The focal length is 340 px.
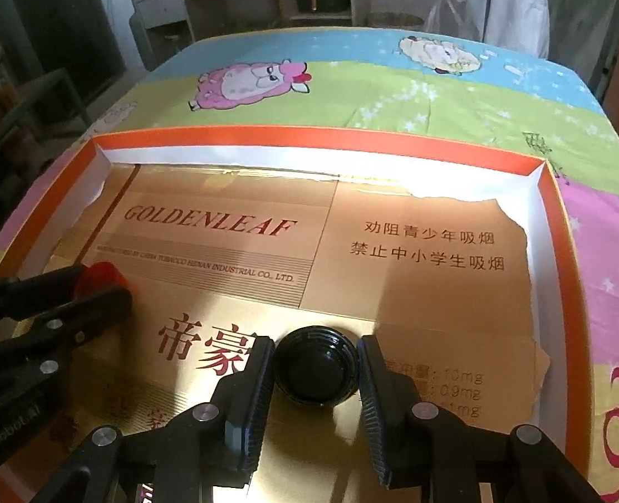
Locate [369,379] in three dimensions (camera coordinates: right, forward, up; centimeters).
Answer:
(1.6, 8.9, -3.5)

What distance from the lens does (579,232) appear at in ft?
0.505

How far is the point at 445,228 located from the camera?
6.29 inches

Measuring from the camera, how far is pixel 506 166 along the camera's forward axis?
151 millimetres

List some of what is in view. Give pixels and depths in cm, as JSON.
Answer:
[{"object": "black bottle cap", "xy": [317, 369], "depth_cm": 11.3}, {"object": "red cap", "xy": [99, 277], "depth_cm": 15.1}]

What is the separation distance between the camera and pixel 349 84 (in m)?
0.262

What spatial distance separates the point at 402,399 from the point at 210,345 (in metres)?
0.087

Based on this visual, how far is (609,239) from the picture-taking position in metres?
0.148

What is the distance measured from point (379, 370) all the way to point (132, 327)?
4.63 inches

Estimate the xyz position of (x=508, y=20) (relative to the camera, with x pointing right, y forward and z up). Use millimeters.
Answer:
(662, 819, 785)

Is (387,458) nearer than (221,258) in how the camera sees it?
Yes

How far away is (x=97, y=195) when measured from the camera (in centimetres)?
21.7

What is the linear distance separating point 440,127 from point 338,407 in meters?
0.193

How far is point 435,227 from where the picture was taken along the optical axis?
6.32 inches

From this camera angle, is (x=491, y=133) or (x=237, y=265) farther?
(x=491, y=133)

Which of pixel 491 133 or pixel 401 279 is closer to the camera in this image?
pixel 401 279

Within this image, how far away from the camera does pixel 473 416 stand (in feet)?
0.353
